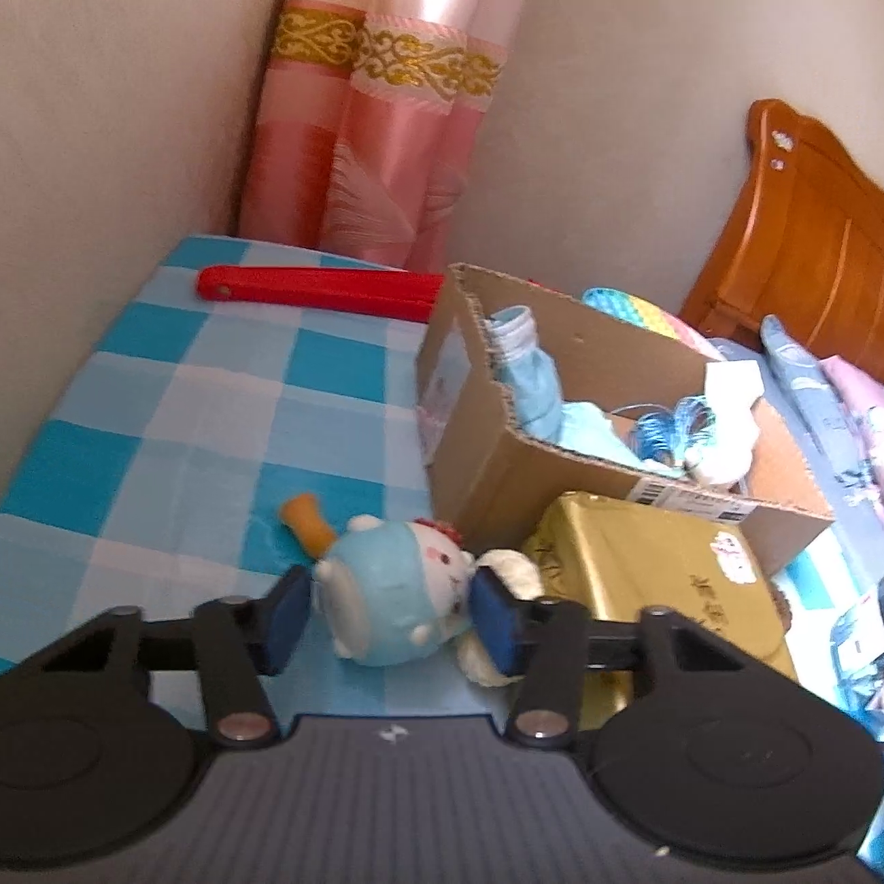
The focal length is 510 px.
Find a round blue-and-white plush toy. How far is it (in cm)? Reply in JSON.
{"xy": [392, 584], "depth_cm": 13.2}
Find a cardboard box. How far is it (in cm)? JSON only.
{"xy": [494, 480], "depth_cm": 17.1}
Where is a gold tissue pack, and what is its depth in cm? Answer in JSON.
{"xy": [615, 557], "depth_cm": 14.5}
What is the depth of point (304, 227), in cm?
49.1
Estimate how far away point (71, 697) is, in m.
0.057
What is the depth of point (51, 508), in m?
0.169
